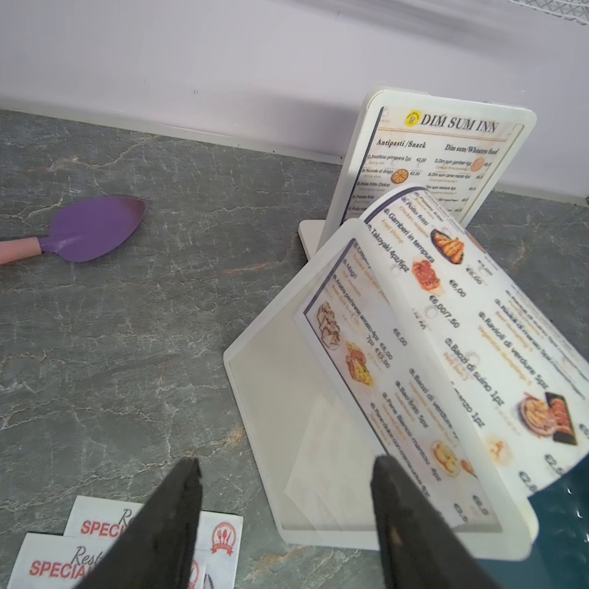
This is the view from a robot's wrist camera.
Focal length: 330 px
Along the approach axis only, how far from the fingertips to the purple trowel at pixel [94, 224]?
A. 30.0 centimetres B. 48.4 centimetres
A.
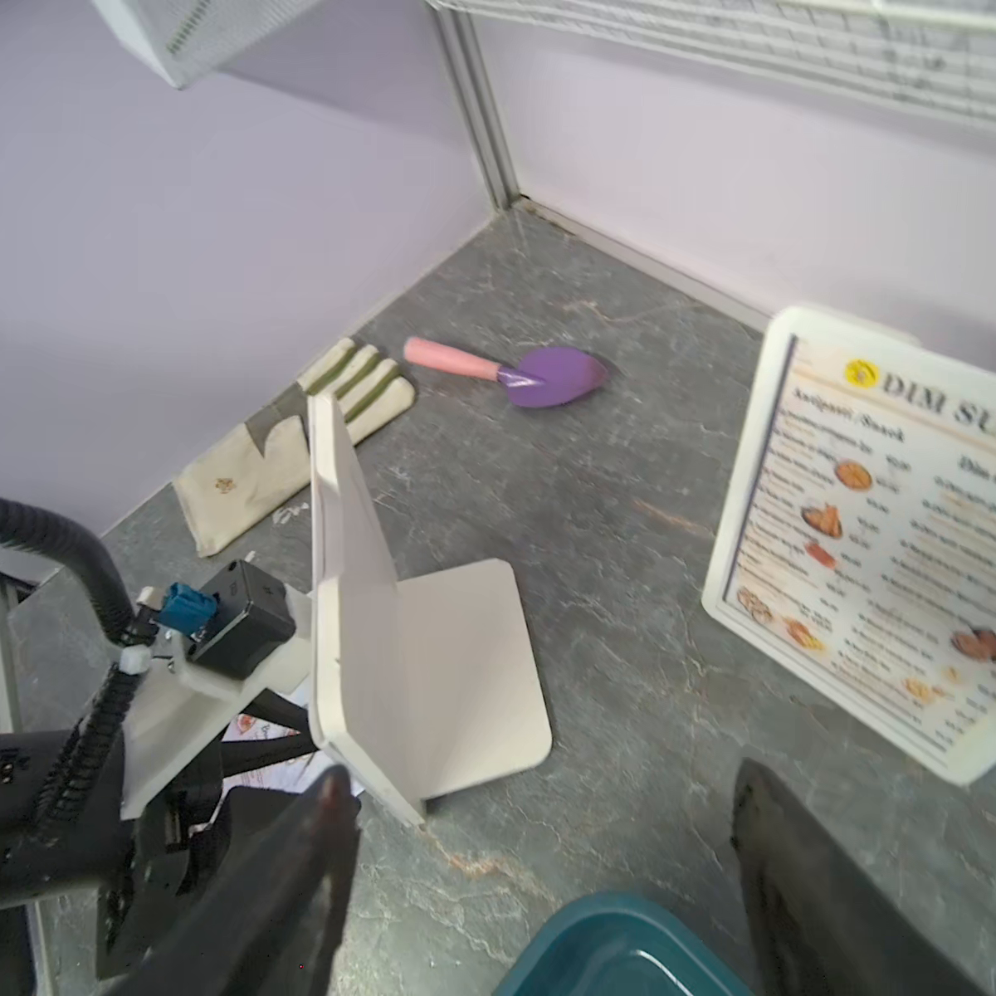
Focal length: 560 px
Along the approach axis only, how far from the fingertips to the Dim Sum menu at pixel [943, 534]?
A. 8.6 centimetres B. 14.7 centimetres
B.
